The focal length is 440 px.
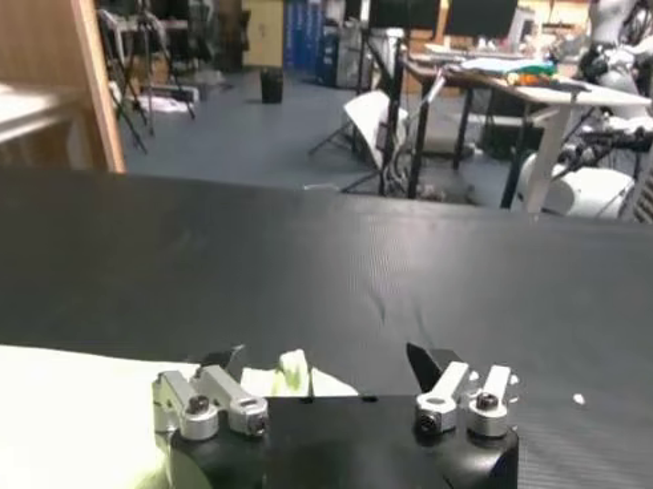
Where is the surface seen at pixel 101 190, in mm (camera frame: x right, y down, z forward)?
(-265, -63, 503)

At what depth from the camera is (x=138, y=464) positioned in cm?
20.4

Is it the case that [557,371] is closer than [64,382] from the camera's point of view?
No

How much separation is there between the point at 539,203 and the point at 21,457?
166.3 cm

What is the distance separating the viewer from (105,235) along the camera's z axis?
0.41 metres

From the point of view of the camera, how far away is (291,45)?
23.111 feet

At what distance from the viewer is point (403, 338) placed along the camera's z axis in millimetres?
311

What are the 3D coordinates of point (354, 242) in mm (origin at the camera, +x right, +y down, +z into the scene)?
(27, -2, 430)

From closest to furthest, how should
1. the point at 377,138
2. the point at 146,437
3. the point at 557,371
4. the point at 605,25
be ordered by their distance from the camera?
the point at 146,437, the point at 557,371, the point at 605,25, the point at 377,138

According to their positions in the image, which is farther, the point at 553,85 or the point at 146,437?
the point at 553,85

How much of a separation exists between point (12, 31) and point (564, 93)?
1.64 m

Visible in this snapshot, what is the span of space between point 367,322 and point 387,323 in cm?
1.5

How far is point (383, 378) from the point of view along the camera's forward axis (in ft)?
0.91

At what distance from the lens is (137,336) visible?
29.3 cm

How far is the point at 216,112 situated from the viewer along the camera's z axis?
4.46 m

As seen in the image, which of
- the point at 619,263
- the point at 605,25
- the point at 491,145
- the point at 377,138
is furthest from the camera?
the point at 491,145

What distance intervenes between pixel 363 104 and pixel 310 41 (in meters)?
4.50

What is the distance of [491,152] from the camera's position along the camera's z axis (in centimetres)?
366.7

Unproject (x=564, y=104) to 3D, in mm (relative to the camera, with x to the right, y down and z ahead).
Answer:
(671, -396, 1266)

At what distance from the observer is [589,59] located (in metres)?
2.20

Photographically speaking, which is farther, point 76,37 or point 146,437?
point 76,37

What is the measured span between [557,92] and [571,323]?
1.24 m

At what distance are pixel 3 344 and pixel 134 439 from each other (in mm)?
137
